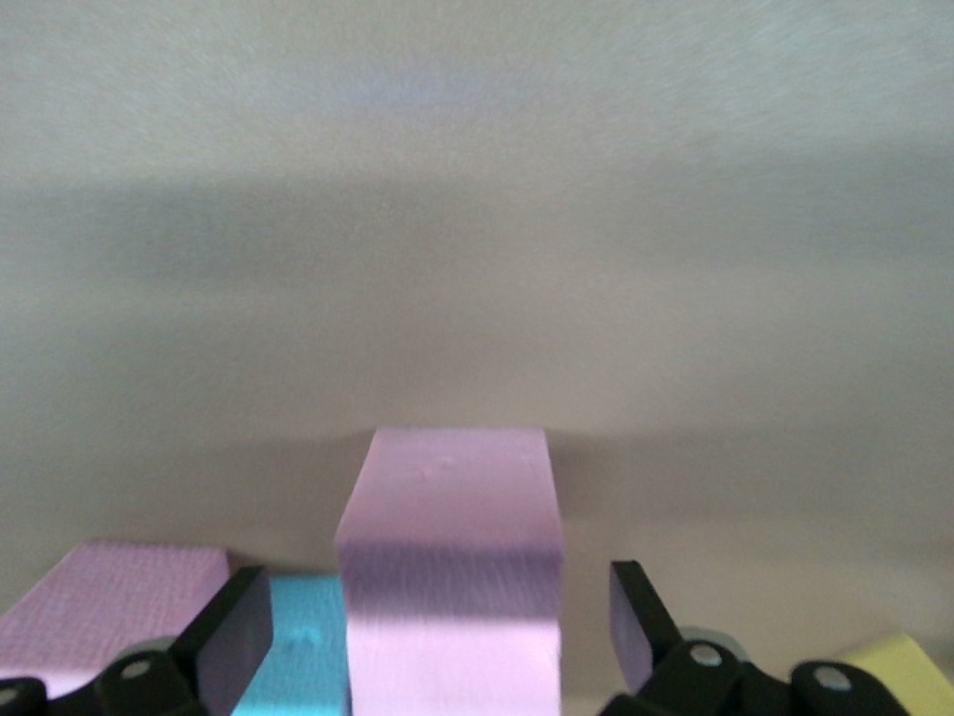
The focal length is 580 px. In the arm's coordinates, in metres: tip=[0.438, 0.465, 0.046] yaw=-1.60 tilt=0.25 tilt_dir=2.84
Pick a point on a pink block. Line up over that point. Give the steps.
Pink block: pixel (449, 560)
Spot straight below the gripper: (442, 570)
Gap right in the picture ≈ 0.004 m
Gap up in the picture ≈ 0.014 m
Picture right, in the arm's axes = (cos(yaw), sin(yaw)) = (cos(-1.60), sin(-1.60)) = (-0.029, -1.000)
Picture up, in the arm's axes = (-sin(yaw), cos(yaw)) = (1.000, -0.029)
Move = gap right × picture right + gap up × picture up = 0.004 × (-0.029, -1.000) + 0.014 × (1.000, -0.029) = (0.014, -0.004) m
New position = tip + move = (0.438, 0.465) + (0.014, -0.004) = (0.452, 0.461) m
Distance to move = √(0.014² + (-0.004)²) = 0.015 m
Lined up to begin with (within 0.02 m)? 0.015 < 0.02, so yes
